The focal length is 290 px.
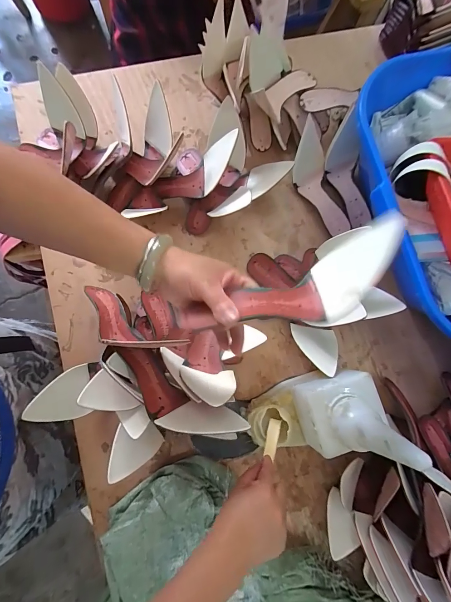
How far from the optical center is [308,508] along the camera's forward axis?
530 mm

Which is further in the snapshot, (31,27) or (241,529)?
(31,27)

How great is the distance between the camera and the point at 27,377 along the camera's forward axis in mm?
550

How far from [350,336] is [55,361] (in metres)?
0.64

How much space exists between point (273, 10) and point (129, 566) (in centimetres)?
103.1

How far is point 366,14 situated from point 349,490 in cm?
150.3

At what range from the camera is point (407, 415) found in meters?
0.53

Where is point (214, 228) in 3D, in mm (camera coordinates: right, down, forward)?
(-22, -150, 608)

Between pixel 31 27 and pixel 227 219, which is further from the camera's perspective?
pixel 31 27

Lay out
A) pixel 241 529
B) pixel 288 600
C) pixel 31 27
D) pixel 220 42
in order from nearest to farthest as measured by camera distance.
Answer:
pixel 241 529 → pixel 288 600 → pixel 220 42 → pixel 31 27

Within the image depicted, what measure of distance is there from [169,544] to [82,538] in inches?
40.15

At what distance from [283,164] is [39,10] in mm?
1814

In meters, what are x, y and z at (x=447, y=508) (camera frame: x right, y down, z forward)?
(0.293, 0.273, 0.388)

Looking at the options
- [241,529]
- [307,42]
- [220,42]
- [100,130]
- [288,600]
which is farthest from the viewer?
[307,42]

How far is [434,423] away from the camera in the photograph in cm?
51.0

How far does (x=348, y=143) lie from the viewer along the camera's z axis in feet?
1.99

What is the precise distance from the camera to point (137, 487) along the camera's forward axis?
507 mm

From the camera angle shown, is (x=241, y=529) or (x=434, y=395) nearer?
(x=241, y=529)

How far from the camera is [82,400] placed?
15.97 inches

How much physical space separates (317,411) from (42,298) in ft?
4.21

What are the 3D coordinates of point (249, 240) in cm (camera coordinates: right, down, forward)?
(4.9, -12.5, 60.7)

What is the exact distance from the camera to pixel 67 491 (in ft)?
2.30

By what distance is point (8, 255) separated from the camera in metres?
0.84
